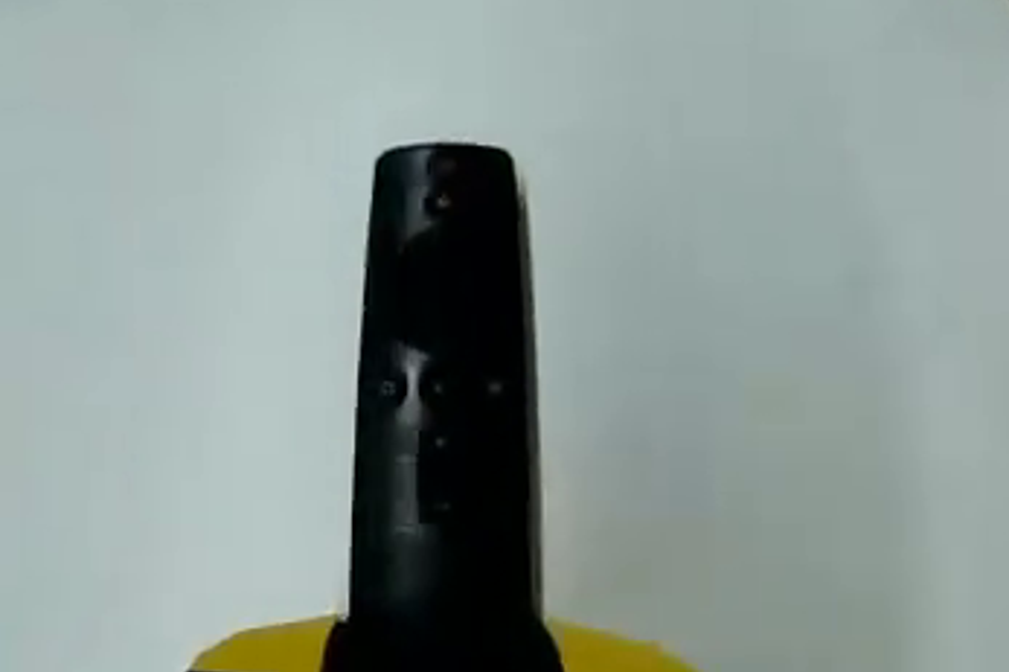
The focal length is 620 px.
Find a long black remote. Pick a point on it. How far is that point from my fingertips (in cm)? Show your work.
Where the fingertips would meet: pixel (435, 551), depth: about 12.4 cm
Long black remote: pixel (440, 571), depth: about 11.3 cm
Ahead = object depth - fingertip depth = 11.3 - 12.4 = -1.1 cm
Right of the fingertips: about 0.1 cm
Down from the fingertips: about 0.0 cm
Distance = sqrt(ahead^2 + right^2 + down^2) = sqrt((-1.1)^2 + 0.1^2 + 0.0^2) = 1.1 cm
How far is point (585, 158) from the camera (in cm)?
18.0
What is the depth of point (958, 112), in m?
0.190
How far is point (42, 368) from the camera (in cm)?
15.9
